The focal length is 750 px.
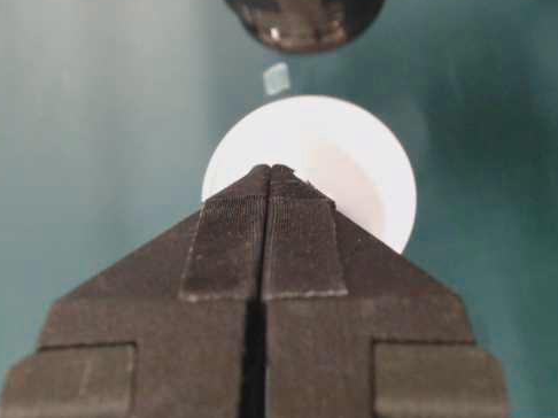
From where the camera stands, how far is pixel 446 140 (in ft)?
1.150

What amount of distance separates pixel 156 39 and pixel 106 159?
66 millimetres

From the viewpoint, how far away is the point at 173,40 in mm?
375

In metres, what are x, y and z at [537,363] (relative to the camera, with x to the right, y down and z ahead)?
(0.113, 0.068, 0.326)

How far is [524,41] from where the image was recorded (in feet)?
1.170

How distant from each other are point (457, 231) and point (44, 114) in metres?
0.209

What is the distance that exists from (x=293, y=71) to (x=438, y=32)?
0.073 m

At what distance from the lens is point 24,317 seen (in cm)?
35.3

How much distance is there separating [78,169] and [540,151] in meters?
0.220

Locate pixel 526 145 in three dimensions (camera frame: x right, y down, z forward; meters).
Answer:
(0.116, -0.030, 0.346)

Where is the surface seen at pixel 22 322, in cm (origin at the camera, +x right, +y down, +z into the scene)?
(-12.0, 5.3, 35.3)

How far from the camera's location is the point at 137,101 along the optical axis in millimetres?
370

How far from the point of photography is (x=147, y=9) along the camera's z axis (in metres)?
0.380

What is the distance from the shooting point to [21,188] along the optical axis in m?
0.366

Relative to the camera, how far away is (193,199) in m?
0.357

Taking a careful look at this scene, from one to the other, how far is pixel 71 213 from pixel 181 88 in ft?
0.264

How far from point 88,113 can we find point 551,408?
0.255 metres

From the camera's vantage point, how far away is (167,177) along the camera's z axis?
360 mm
